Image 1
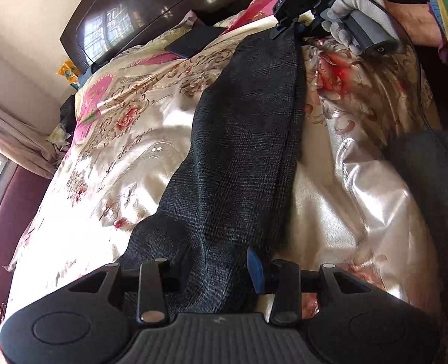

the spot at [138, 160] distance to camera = 0.410m
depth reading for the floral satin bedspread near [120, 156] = 0.503m
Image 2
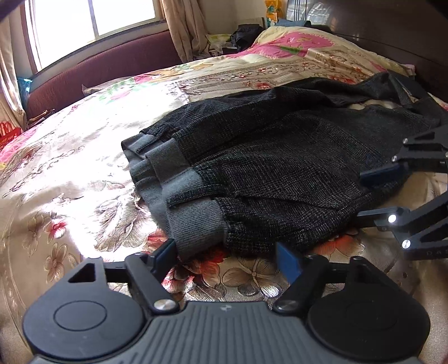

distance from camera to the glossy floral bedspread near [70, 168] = 0.280m
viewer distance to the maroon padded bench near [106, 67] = 1.381m
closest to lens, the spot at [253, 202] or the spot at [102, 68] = The spot at [253, 202]
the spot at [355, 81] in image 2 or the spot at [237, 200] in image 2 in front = The spot at [237, 200] in image 2
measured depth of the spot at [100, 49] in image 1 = 0.991m
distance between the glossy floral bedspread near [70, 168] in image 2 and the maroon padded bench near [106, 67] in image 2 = 1.756m
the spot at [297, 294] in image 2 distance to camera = 0.066m
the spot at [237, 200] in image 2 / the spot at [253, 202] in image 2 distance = 0.014m
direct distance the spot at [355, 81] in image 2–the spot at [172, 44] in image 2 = 1.729m
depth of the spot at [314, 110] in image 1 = 0.246m
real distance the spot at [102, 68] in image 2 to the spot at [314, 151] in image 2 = 1.986m
